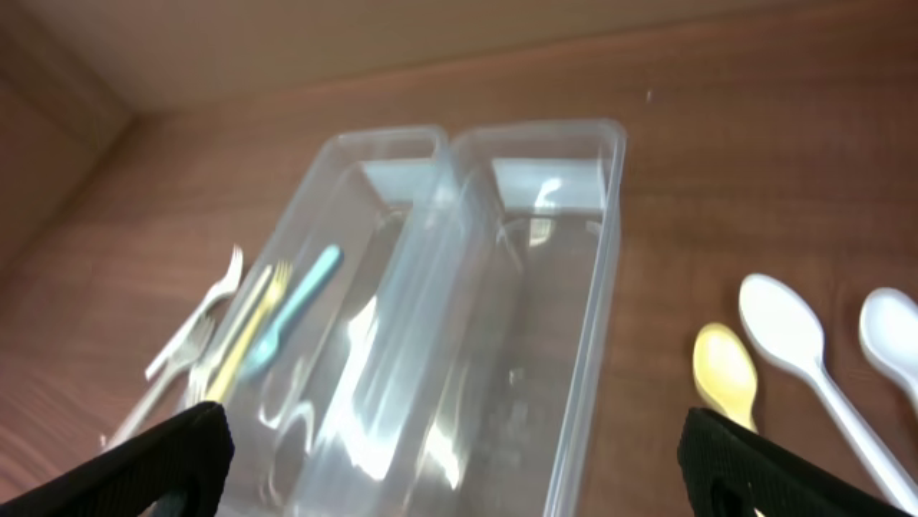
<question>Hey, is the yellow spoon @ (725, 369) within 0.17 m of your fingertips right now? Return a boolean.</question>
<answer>False</answer>
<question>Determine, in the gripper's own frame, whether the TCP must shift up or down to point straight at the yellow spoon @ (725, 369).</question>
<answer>Down</answer>
